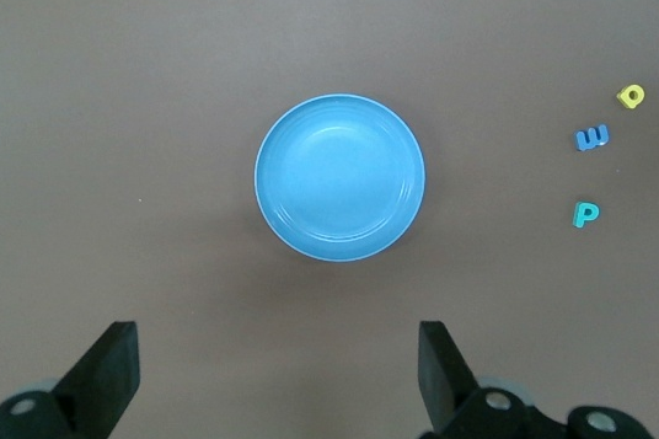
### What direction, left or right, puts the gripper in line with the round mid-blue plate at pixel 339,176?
The round mid-blue plate at pixel 339,176? right.

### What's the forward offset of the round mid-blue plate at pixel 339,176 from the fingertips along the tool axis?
Looks like 408 mm.

